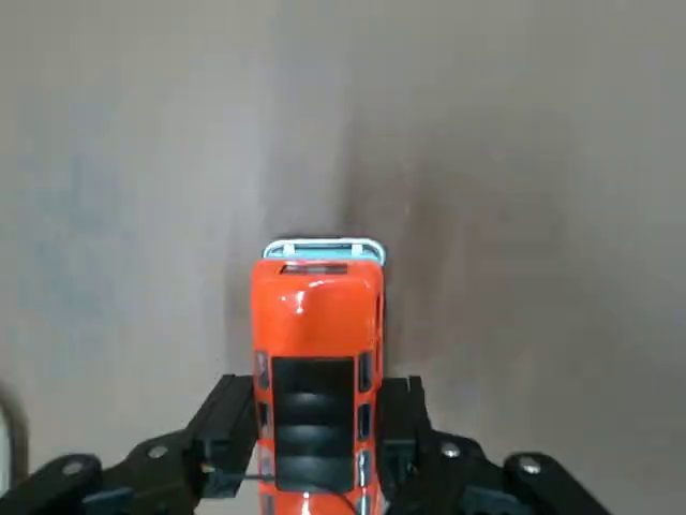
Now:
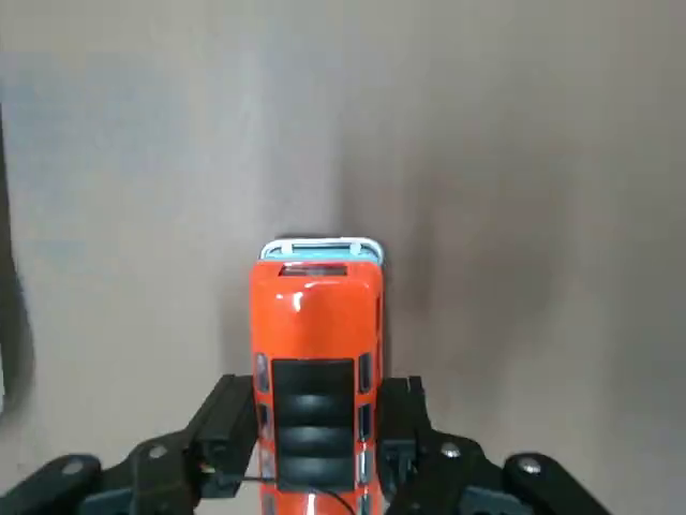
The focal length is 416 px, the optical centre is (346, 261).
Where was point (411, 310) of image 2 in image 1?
out of view
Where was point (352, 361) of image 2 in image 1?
moved
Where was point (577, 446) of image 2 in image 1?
out of view
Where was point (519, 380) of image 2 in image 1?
out of view
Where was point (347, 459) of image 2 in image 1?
moved
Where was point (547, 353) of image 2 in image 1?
out of view
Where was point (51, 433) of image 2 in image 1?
out of view
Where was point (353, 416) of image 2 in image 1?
moved
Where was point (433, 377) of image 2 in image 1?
out of view
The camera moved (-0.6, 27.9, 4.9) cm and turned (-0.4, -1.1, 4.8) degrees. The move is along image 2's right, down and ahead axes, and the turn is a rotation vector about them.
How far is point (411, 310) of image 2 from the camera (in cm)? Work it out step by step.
Match in image 1: out of view, so can't triangulate
Estimated depth ≈ 18.3 cm
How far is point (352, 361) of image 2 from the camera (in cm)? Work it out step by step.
Match in image 1: it moved, so can't triangulate
Estimated depth ≈ 13.0 cm
